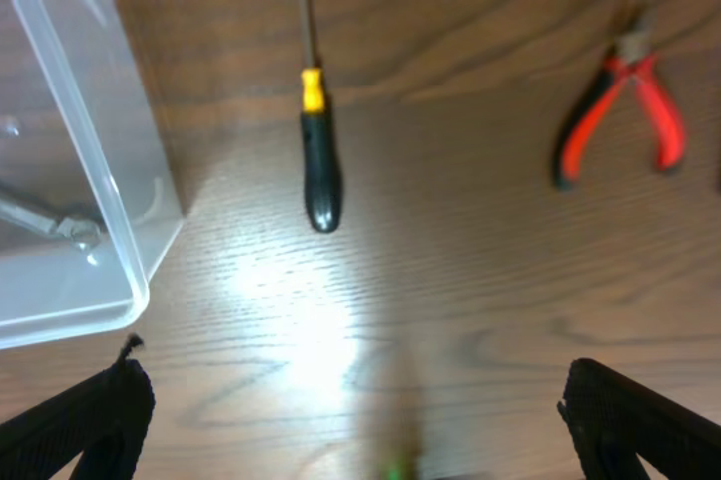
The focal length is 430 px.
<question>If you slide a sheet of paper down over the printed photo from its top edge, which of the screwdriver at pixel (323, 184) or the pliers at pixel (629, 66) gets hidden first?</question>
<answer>the pliers</answer>
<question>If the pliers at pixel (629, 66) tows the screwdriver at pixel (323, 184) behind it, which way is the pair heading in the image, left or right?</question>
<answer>right</answer>
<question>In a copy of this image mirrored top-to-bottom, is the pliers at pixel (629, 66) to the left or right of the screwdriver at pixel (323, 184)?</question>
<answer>right</answer>
